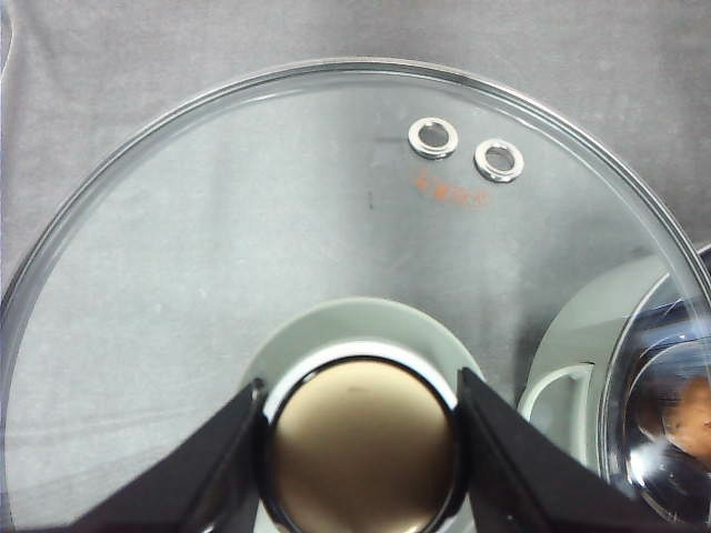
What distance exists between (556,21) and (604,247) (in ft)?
0.697

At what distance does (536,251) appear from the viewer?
0.422 meters

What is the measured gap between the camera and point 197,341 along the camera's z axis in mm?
403

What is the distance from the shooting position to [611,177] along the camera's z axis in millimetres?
173

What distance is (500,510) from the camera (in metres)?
0.091

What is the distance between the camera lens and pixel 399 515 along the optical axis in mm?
98

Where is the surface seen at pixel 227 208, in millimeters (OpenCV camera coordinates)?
(-121, -49, 427)

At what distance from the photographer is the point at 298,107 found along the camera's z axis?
0.428 metres

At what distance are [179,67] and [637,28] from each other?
0.409 metres

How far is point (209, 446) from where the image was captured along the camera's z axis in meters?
0.089

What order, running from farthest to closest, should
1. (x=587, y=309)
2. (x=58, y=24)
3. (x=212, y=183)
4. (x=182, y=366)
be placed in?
(x=58, y=24) > (x=212, y=183) > (x=182, y=366) > (x=587, y=309)

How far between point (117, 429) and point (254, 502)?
0.341m

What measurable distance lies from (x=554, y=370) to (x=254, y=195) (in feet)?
0.909

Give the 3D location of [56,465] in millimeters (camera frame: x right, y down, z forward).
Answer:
(-235, 150, 378)

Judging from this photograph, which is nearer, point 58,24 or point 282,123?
point 282,123

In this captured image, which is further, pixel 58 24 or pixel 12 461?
pixel 58 24

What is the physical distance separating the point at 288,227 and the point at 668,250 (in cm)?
30.8

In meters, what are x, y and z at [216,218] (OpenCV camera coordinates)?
(-0.130, -0.040, 0.426)

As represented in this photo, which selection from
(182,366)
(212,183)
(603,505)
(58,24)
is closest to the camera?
(603,505)

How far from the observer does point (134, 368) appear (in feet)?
1.305

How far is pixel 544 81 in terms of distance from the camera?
0.443 meters

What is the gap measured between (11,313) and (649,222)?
0.210m

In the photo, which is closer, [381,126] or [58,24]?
[381,126]
